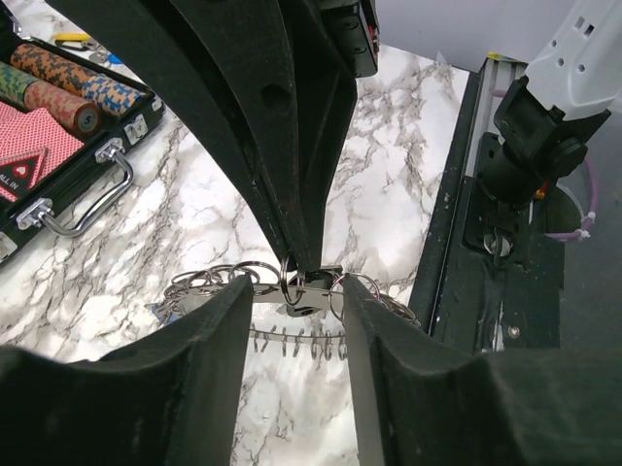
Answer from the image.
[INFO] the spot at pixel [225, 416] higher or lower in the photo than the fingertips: Lower
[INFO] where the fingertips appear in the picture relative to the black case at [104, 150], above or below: Below
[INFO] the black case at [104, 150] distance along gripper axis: 9 inches
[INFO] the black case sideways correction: Left: 8 inches
